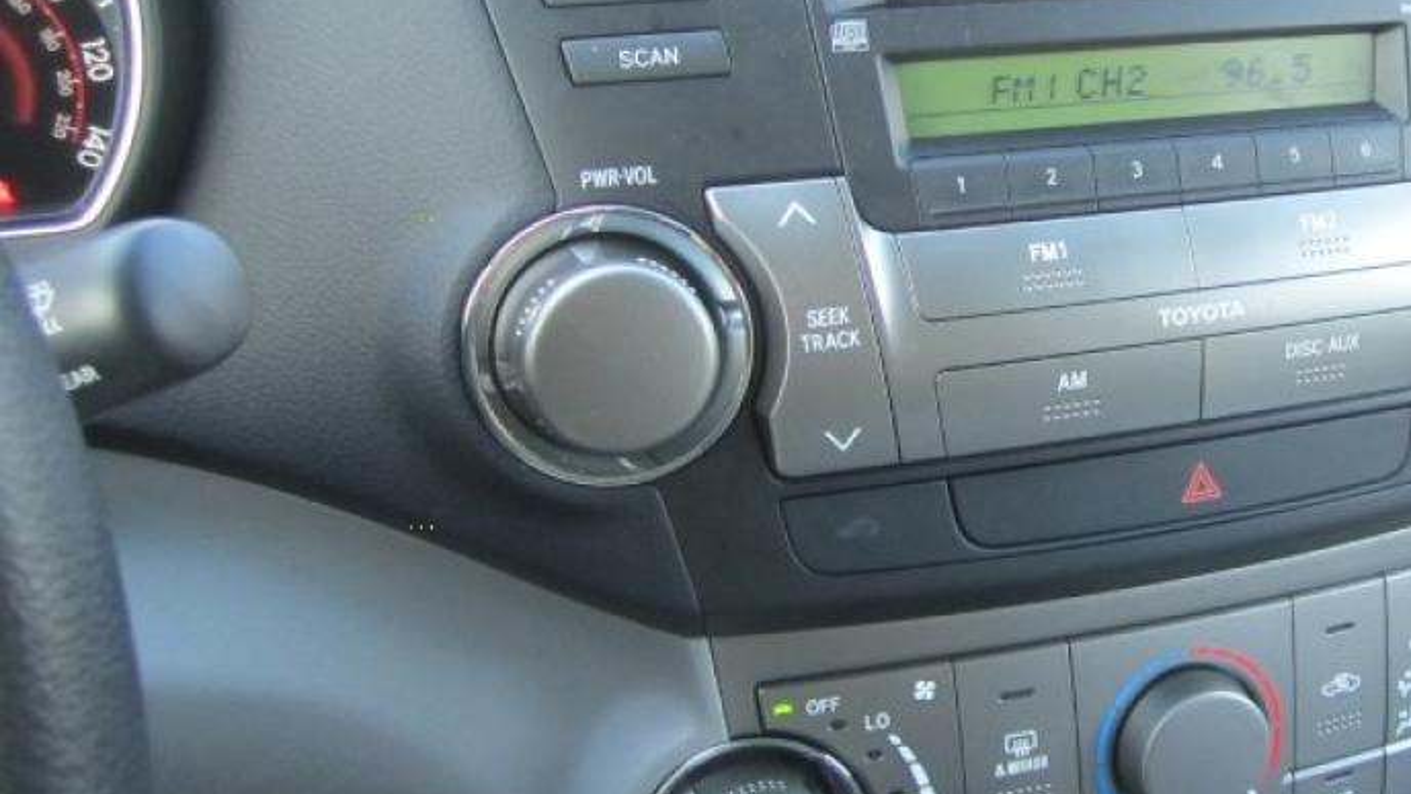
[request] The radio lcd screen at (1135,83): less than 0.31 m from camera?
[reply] no
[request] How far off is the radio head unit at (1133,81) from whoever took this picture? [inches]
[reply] Somewhere near 23.5 in.
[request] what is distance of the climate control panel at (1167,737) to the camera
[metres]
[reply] 0.604 m.
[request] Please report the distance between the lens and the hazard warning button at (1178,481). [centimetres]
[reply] The camera is 60.8 cm from the hazard warning button at (1178,481).
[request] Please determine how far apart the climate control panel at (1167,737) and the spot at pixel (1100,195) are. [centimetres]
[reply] About 12.4 cm.
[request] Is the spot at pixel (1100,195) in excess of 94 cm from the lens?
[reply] no
